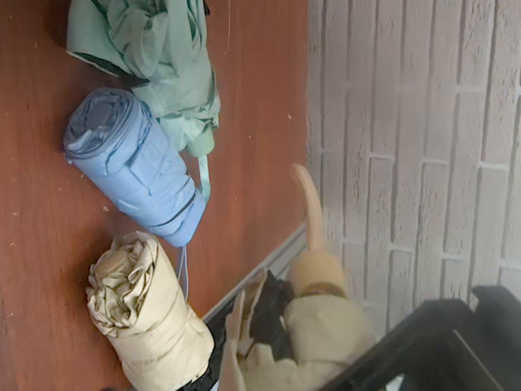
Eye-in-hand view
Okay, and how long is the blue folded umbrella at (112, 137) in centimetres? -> 14.2
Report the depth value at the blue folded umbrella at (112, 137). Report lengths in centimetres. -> 29.9
